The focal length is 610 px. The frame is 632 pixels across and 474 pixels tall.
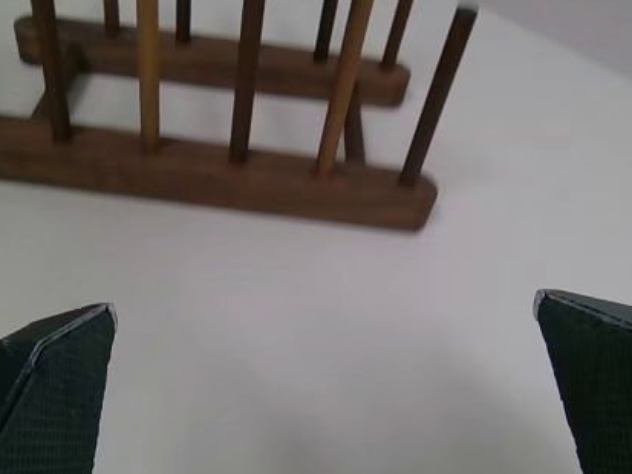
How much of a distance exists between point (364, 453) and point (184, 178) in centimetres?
13.5

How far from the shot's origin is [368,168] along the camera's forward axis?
264 mm

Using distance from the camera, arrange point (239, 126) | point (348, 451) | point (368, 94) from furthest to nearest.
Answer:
point (368, 94)
point (239, 126)
point (348, 451)

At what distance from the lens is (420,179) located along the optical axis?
0.263 m

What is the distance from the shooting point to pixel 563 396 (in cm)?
9.7

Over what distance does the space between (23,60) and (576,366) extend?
1.028ft

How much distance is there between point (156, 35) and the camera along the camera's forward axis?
8.38 inches

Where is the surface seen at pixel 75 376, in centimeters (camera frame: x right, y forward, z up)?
(-3.3, 8.1, -1.9)

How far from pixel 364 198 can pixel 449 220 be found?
4.3 centimetres

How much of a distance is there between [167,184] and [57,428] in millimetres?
186

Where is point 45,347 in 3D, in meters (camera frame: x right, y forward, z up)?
(-0.034, 0.072, -0.014)

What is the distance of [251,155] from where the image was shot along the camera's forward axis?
259mm

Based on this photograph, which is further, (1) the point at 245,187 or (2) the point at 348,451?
(1) the point at 245,187

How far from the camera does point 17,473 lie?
0.061 m

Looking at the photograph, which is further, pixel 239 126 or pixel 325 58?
pixel 325 58

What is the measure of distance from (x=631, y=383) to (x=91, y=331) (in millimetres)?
75

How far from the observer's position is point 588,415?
0.089 metres

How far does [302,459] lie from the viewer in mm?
169

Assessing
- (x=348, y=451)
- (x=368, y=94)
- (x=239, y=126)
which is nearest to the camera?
(x=348, y=451)

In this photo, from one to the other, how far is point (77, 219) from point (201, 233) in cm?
5.0

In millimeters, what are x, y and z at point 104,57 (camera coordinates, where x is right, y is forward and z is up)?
(-110, 315, 94)

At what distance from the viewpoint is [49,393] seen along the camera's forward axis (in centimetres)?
7.1

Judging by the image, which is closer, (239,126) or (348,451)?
(348,451)
